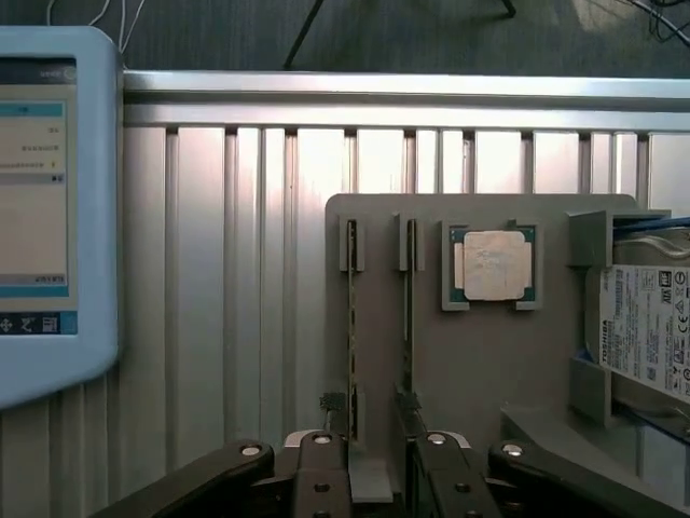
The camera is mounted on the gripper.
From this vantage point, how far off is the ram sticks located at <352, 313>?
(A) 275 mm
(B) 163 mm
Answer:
(A) 275 mm
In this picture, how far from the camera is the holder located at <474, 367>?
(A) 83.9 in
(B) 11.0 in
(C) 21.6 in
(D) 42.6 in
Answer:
(B) 11.0 in
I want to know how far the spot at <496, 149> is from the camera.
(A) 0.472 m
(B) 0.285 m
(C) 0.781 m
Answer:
(B) 0.285 m
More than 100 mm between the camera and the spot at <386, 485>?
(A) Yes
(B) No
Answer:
(A) Yes
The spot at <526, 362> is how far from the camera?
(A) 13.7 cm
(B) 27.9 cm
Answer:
(B) 27.9 cm
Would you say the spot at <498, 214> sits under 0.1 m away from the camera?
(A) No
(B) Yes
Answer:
(A) No
